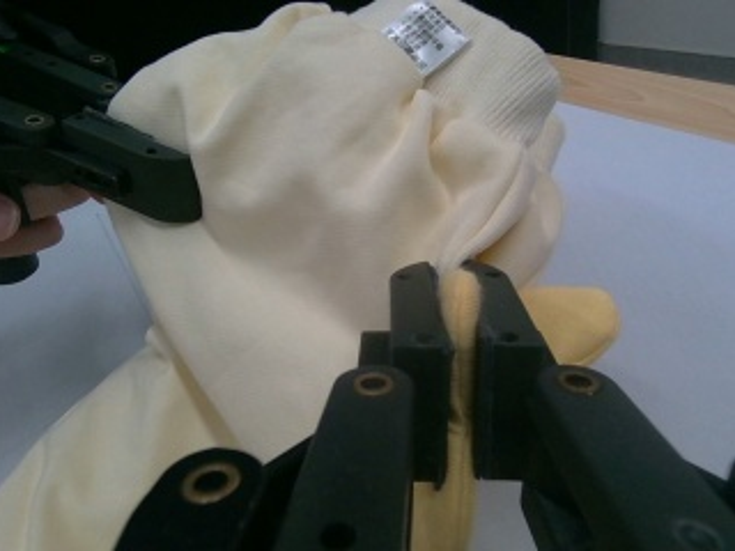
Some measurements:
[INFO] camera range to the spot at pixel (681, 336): 19 centimetres
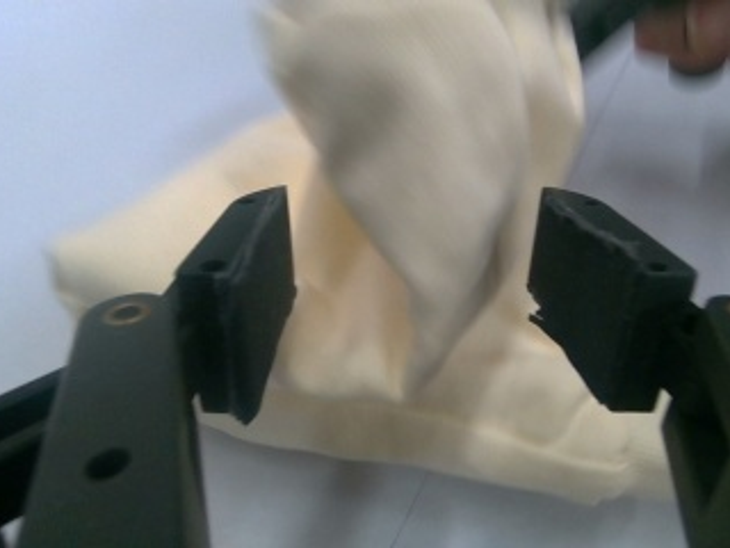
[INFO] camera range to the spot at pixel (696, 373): 7 centimetres
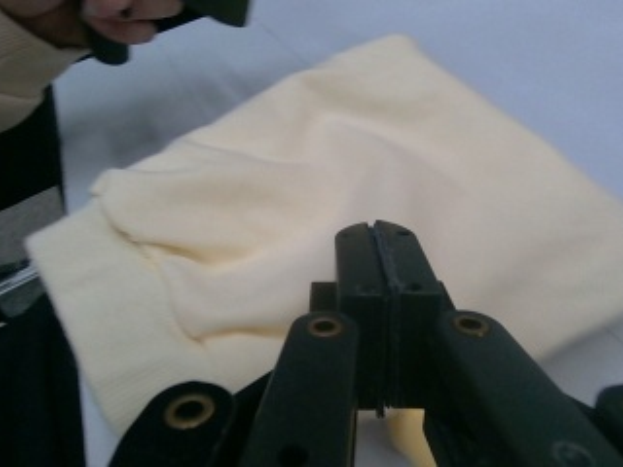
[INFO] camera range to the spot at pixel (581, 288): 14 centimetres
